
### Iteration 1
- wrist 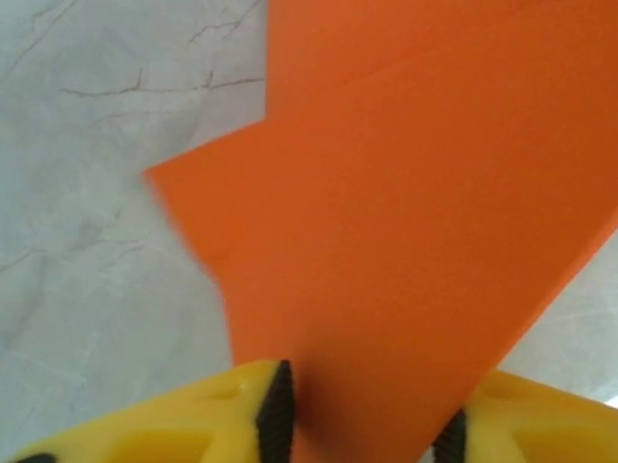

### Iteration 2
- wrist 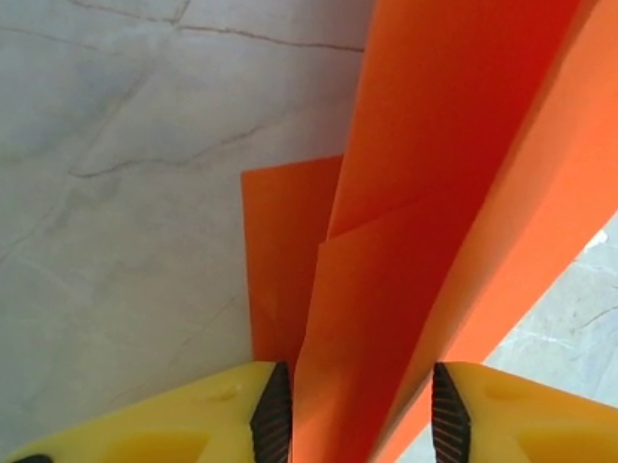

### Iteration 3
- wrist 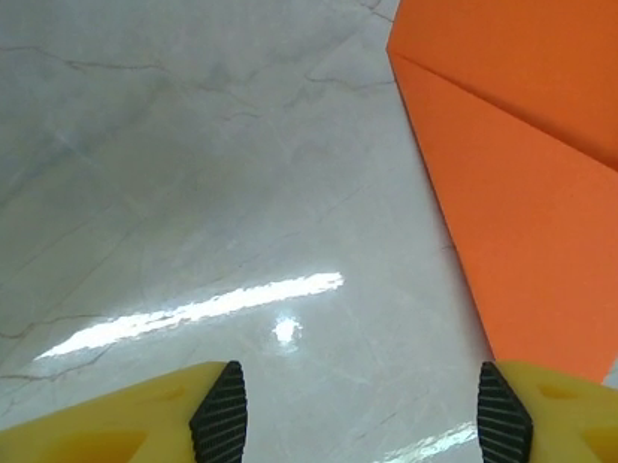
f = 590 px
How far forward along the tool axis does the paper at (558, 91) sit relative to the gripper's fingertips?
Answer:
8.9 cm
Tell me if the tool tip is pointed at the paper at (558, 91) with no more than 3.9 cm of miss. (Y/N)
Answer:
N
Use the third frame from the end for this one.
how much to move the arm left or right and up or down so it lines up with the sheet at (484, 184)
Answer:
Right by 1.8 cm; up by 3.2 cm
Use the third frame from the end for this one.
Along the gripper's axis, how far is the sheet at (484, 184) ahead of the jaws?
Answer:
0.9 cm
